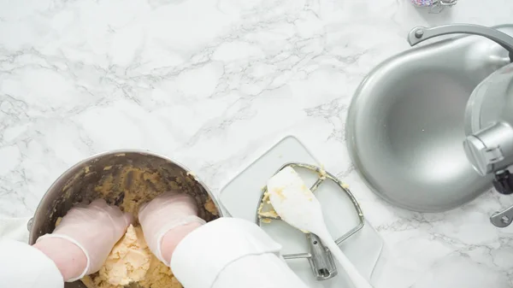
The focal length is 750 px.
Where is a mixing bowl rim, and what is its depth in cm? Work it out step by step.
Location: (104, 154)
Edges: (46, 190), (190, 169)
Apparent size = √((190 - 46)² + (190 - 169)²) = 146 px
True size ≈ 18.5 cm
Distance from the camera = focal length · true size / apparent size = 750 · 18.5 / 146 = 95.0 cm
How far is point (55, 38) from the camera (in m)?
1.165
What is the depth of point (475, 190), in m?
1.150
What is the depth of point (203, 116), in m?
1.162
